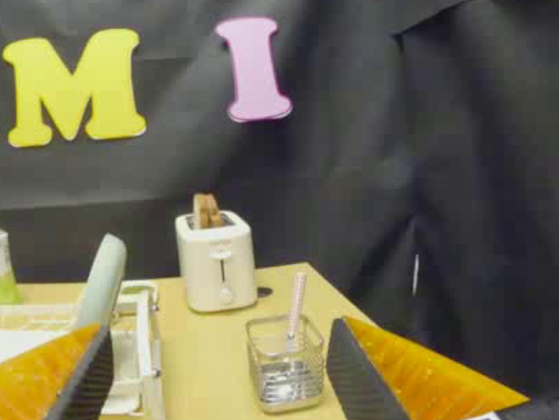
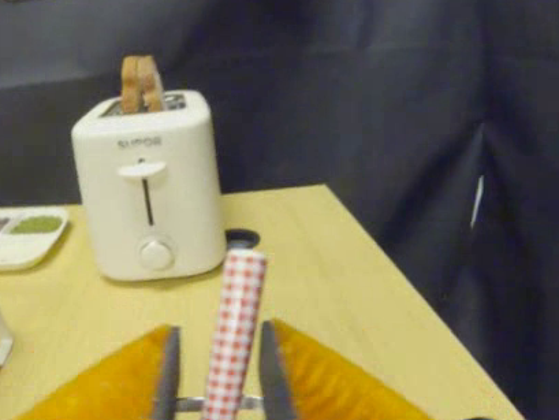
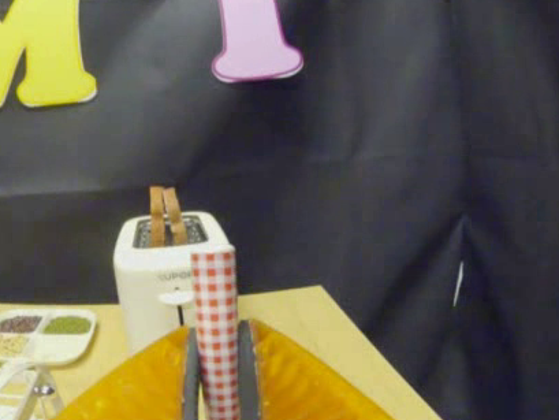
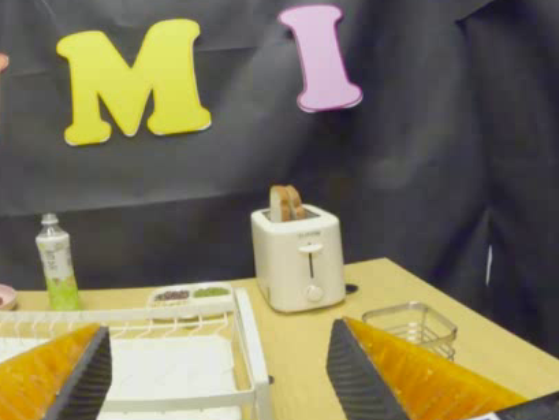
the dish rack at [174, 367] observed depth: 51.0 cm
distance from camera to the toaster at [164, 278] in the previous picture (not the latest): 41.7 cm
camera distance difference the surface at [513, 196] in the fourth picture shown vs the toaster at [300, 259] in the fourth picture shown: 29.5 cm
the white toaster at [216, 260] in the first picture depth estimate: 76.4 cm
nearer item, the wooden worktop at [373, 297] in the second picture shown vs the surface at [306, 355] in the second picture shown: the surface at [306, 355] in the second picture shown
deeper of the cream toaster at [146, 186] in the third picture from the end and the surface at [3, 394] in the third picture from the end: the cream toaster at [146, 186] in the third picture from the end
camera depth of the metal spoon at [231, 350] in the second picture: 11.9 cm
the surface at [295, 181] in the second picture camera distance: 75.0 cm
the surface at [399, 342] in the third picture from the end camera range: 29.8 cm
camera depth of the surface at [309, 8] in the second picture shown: 65.1 cm
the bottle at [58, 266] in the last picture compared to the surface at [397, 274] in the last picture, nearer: the bottle at [58, 266] in the last picture
